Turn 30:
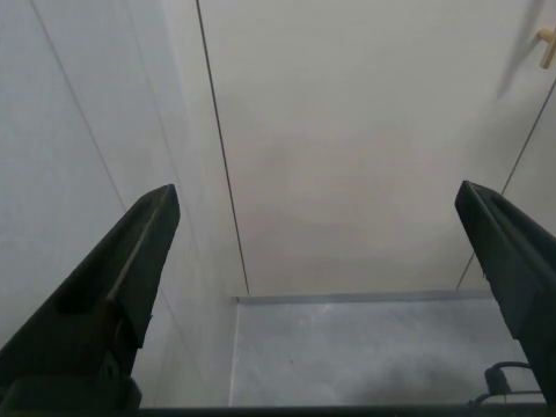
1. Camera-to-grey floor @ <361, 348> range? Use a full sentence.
Judging by eye, the grey floor @ <361, 348> is 0.75 metres from the camera.
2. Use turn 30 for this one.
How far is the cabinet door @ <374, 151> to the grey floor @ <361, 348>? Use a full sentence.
The vector from the cabinet door @ <374, 151> to the grey floor @ <361, 348> has a length of 0.44 metres.
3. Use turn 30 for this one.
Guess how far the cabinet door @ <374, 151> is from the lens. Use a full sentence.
The cabinet door @ <374, 151> has a depth from the camera of 0.50 metres.
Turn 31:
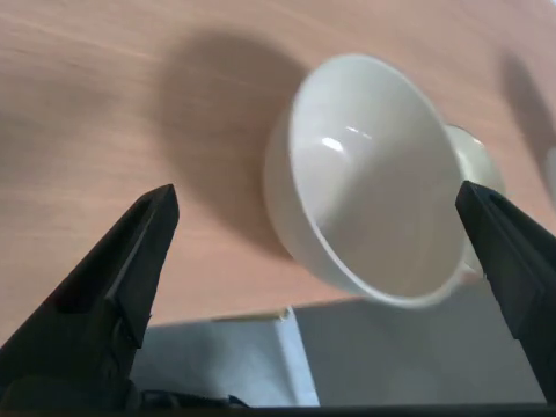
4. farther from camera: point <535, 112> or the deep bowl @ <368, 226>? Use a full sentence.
Checking point <535, 112> against the deep bowl @ <368, 226>, the farther from the camera turns out to be point <535, 112>.
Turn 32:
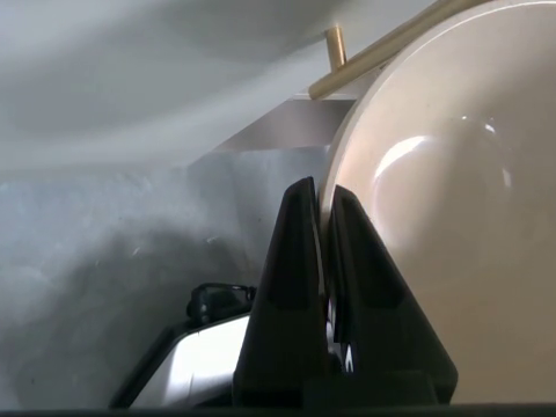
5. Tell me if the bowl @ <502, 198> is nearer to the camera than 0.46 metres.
yes
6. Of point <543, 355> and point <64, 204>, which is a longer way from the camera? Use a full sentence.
In terms of distance to the camera, between point <543, 355> and point <64, 204> the larger belongs to point <64, 204>.
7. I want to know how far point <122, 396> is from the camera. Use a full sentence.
Judging by eye, point <122, 396> is 0.51 metres from the camera.
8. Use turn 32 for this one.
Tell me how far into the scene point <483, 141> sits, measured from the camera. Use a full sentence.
Point <483, 141> sits 0.18 metres from the camera.
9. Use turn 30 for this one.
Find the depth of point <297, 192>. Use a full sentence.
Along the camera's viewing axis, point <297, 192> is 0.56 metres out.
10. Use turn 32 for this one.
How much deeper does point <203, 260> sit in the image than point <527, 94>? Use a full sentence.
Along the depth axis, point <203, 260> lies beyond point <527, 94> by 0.61 metres.
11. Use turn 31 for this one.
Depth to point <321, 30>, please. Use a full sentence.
Point <321, 30> has a depth from the camera of 0.32 metres.
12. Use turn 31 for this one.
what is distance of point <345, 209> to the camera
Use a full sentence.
The camera is separated from point <345, 209> by 0.27 metres.
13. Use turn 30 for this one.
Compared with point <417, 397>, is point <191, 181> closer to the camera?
yes
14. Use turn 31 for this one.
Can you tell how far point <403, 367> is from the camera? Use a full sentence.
Point <403, 367> sits 0.74 metres from the camera.
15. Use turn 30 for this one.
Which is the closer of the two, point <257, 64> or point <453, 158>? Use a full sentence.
Of point <257, 64> and point <453, 158>, the shallower in depth is point <257, 64>.
